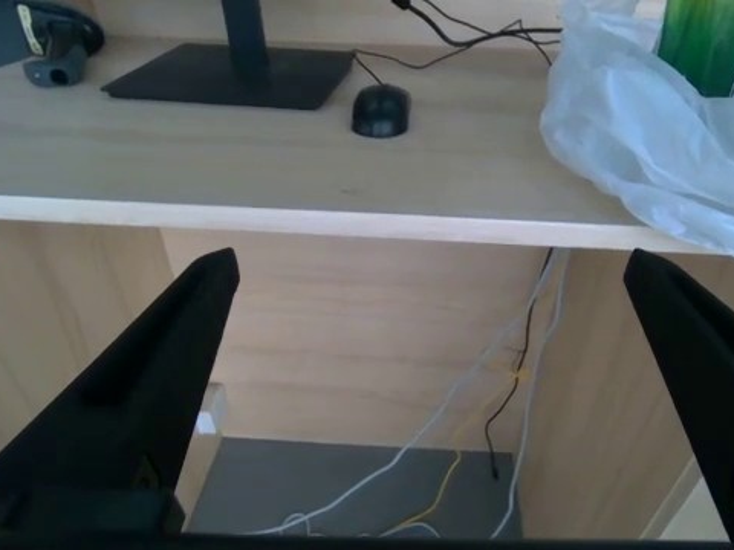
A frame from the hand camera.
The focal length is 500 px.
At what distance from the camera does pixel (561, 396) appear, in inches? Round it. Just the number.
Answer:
32
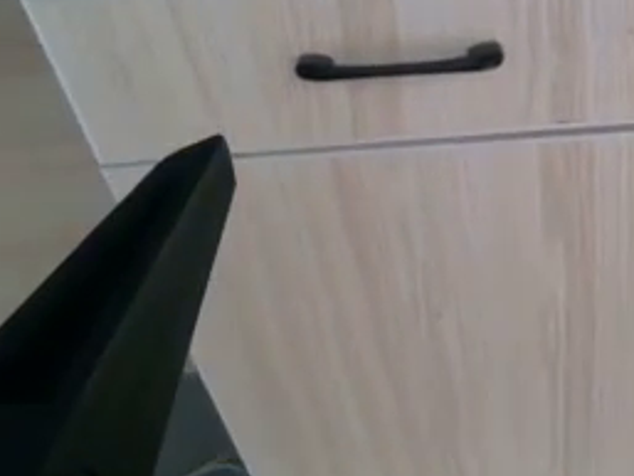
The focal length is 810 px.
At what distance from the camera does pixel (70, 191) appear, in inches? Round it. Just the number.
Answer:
48
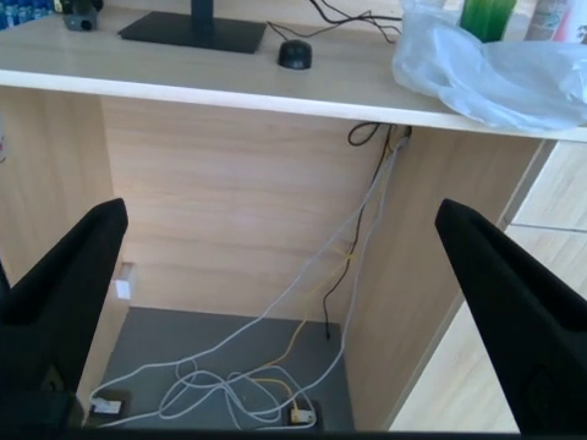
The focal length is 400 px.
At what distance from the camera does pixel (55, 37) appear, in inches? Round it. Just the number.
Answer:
23
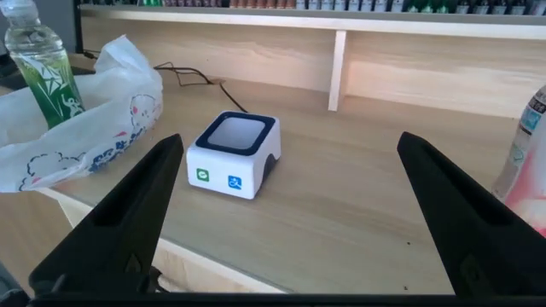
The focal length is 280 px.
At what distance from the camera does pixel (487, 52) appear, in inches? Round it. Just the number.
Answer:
19
